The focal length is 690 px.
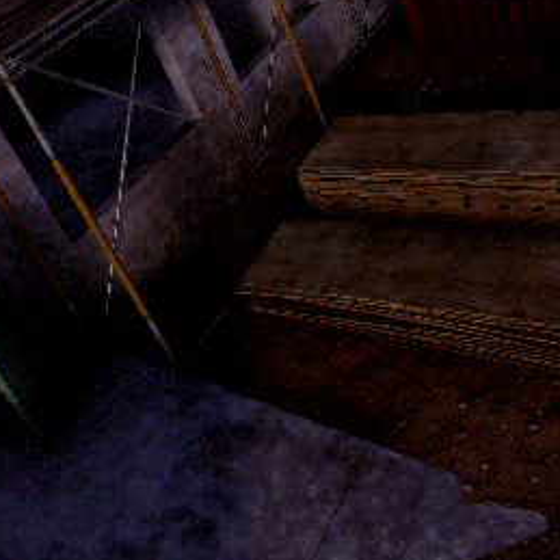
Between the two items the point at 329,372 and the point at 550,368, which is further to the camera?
the point at 329,372

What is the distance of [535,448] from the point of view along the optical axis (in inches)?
252

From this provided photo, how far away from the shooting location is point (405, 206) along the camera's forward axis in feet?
27.3

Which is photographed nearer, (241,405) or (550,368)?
(550,368)

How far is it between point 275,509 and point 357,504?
0.73m

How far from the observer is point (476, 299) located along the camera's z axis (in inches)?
270

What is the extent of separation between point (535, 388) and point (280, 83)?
6891 millimetres

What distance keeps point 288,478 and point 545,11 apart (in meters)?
7.41

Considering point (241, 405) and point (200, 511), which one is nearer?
point (200, 511)

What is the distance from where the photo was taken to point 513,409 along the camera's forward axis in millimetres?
6646

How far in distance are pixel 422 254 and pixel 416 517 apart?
2.54 metres

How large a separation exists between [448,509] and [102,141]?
10034mm

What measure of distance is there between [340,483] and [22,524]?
3.18m

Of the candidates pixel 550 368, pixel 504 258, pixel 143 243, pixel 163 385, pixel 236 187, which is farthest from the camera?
pixel 236 187

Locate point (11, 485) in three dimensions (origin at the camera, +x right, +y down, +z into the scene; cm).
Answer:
(-284, 207, 769)

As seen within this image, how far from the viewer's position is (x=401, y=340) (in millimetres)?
7539

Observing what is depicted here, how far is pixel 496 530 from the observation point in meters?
6.10

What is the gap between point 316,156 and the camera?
8.86 metres

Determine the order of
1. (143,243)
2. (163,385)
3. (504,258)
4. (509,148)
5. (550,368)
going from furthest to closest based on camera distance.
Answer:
(143,243) > (163,385) > (509,148) > (504,258) > (550,368)

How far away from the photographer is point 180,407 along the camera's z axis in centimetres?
781

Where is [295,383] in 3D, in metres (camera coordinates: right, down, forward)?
(0.13, 1.01, 7.84)

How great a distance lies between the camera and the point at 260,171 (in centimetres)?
1130

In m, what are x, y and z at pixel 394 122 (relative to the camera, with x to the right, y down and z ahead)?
(1.47, -2.06, 8.83)
